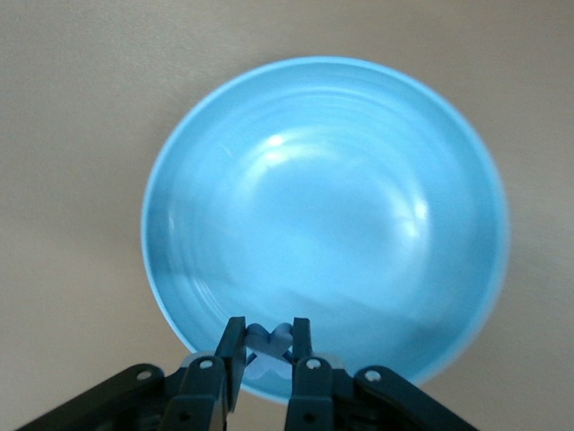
Q: Less than 80mm between the lens and the point at (113, 389)? (Y/N)
A: N.
Q: Less than 500mm between the lens and the blue plate @ (323, 225)? (Y/N)
A: Y.
Q: Less than 300mm between the lens and the light blue letter @ (268, 341)? (Y/N)
A: Y.
Q: Less than 100mm between the lens and the point at (324, 296)? (Y/N)
A: N.
Q: Less than 100mm between the lens and the point at (195, 341)? (Y/N)
A: N.
Q: Less than 80mm between the lens and the point at (371, 172)? (Y/N)
A: N.
Q: distance from camera to the point at (60, 250) in millimeters? No need to be exact. Digits only.
A: 229
Q: What distance is the point at (295, 60) from the camera at in millimeters? No need to be exact. Digits only.
A: 172
